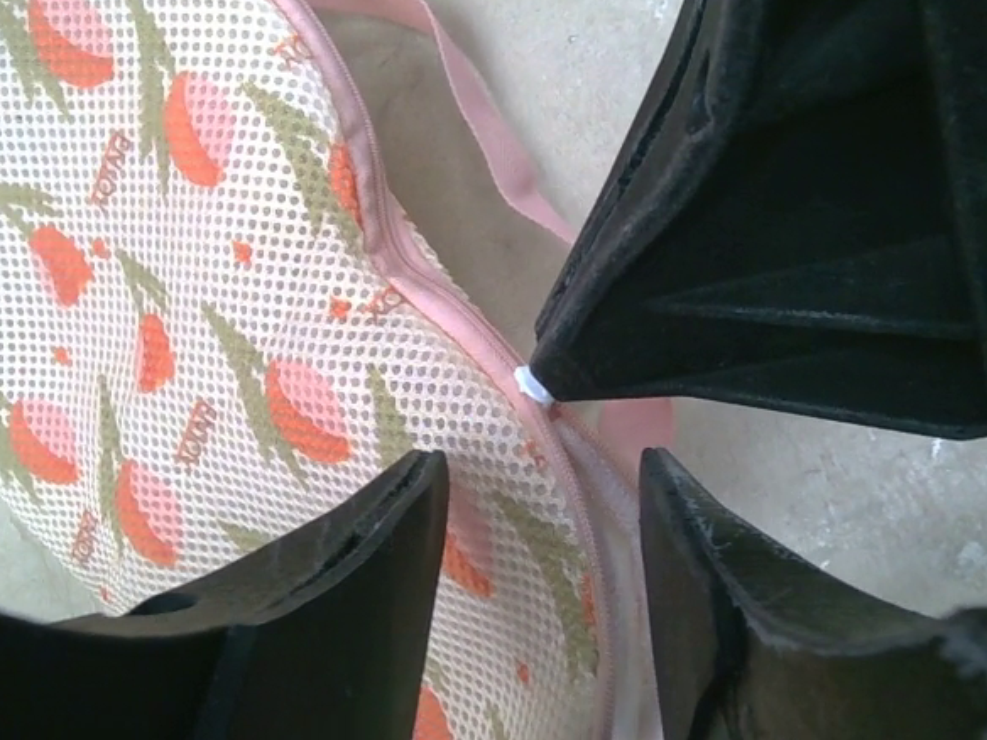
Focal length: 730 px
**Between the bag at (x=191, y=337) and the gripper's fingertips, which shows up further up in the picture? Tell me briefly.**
In the picture, the bag at (x=191, y=337) appears further up.

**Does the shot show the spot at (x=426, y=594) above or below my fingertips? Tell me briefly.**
In the shot, the spot at (x=426, y=594) is below the fingertips.

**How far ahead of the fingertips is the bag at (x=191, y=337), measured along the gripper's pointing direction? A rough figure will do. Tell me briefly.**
0.04 m forward.

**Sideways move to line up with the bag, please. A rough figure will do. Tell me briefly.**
0.09 m left, more or less.

